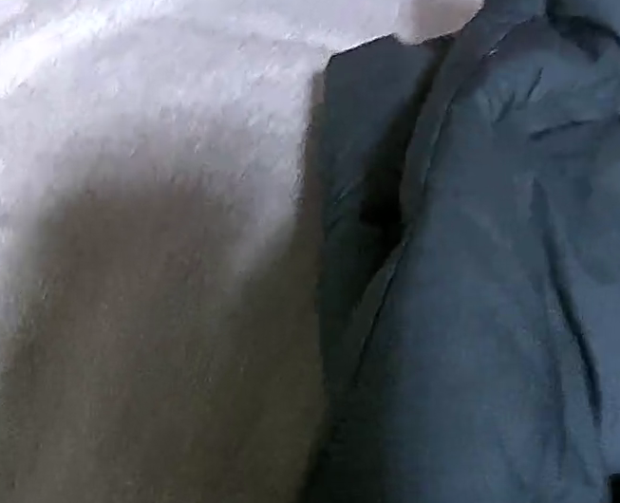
Query: So how far away from us is the point at 209,9 in this picture, in inches? Tell me briefly.
Result: Approximately 10 inches.
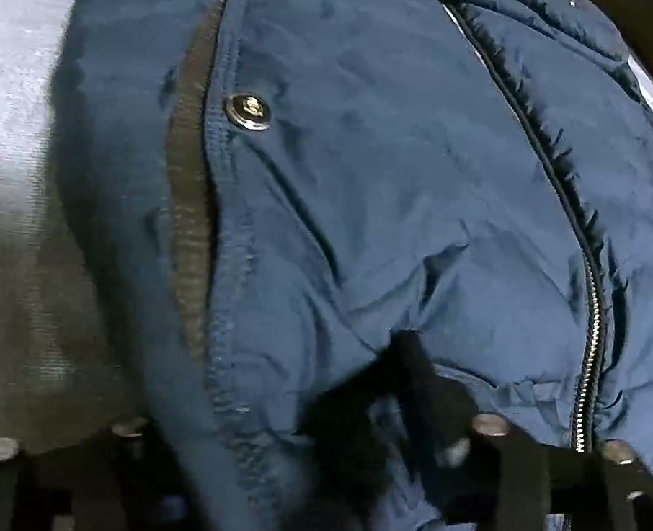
Query: So how far away from us is the point at 405,261 in this picture, in inches? Tell me briefly.
Result: Approximately 5 inches.
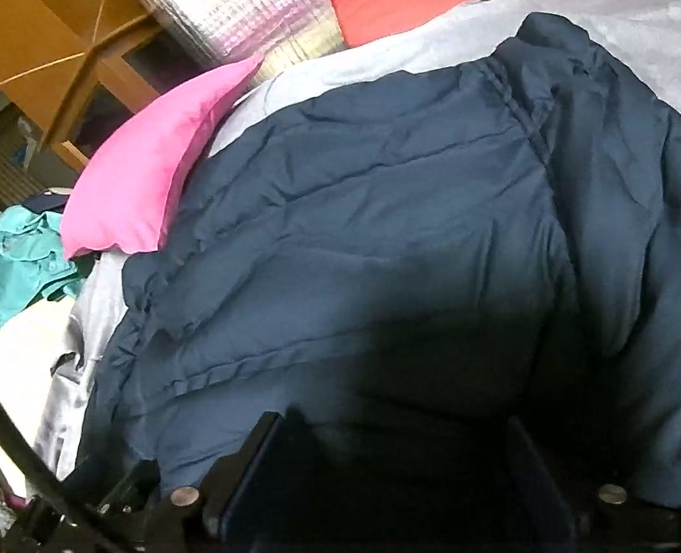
Query: So how far away from us is the point at 239,82 in this picture, in inches? Tell me briefly.
Result: Approximately 23 inches.
